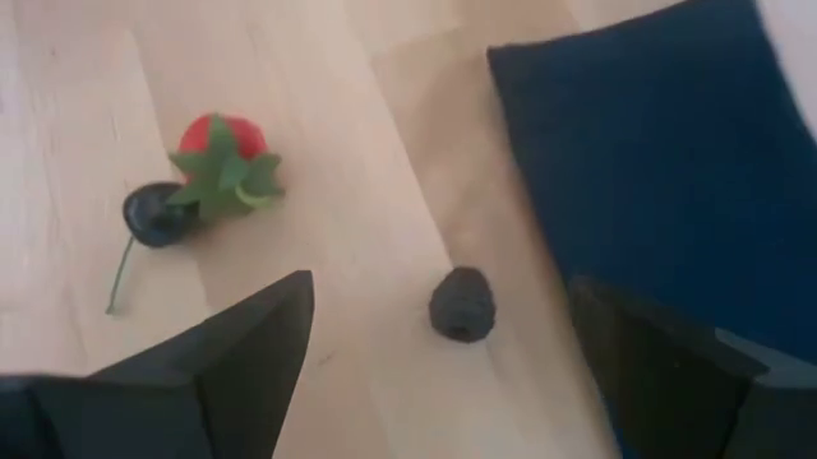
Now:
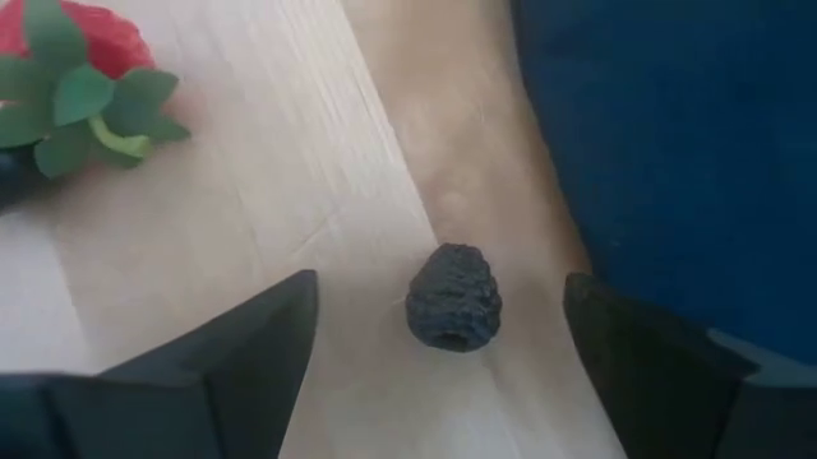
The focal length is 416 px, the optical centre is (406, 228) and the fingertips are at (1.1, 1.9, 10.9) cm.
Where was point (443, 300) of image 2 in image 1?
[454, 303]
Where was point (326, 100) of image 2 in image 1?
[374, 167]
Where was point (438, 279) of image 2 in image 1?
[451, 289]
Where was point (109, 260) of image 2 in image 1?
[232, 278]
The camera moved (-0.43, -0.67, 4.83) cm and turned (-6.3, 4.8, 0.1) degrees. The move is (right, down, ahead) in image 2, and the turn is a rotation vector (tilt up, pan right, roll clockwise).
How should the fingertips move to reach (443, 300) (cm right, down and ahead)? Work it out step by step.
Match in image 1: (454, 303)
Lens distortion: small
Corrected for the turn = (454, 303) rotated by (6.3, -4.8, -0.1) degrees = (419, 256)
Shift in y = 256 - 300 = -44 px
Pixels from centre = 256 - 228 = 28 px
Depth = (focal length * move down - pixels from centre * move ahead) / shift = (416 * (-0.67) - 28 * 4.83) / (-44) = (-278.72 - 135.24) / (-44) = -413.96 / (-44) = 9.4 cm
Right of the camera = (x - centre x) * depth / focal length = (443 - 406) * 9.4 / 416 = 0.8 cm
Down from the camera = (y - centre y) * depth / focal length = (300 - 228) * 9.4 / 416 = 1.6 cm
Offset = (right, down, depth) - fingertips = (0.8, 1.6, 9.4) - (1.1, 1.9, 10.9) = (-0.3, -0.3, -1.5) cm
If I closed now, would that point be between the fingertips? yes
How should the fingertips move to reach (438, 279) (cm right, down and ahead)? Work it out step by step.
Match in image 1: (451, 289)
Lens distortion: small
Corrected for the turn = (451, 289) rotated by (6.3, -4.8, -0.1) degrees = (416, 243)
Shift in y = 243 - 279 = -36 px
Pixels from centre = 243 - 228 = 15 px
Depth = (focal length * move down - pixels from centre * move ahead) / shift = (416 * (-0.67) - 15 * 4.83) / (-36) = (-278.72 - 72.45) / (-36) = -351.17 / (-36) = 9.8 cm
Right of the camera = (x - centre x) * depth / focal length = (438 - 406) * 9.8 / 416 = 0.8 cm
Down from the camera = (y - centre y) * depth / focal length = (279 - 228) * 9.8 / 416 = 1.2 cm
Offset = (right, down, depth) - fingertips = (0.8, 1.2, 9.8) - (1.1, 1.9, 10.9) = (-0.3, -0.7, -1.1) cm
If I closed now, would that point be between the fingertips? maybe
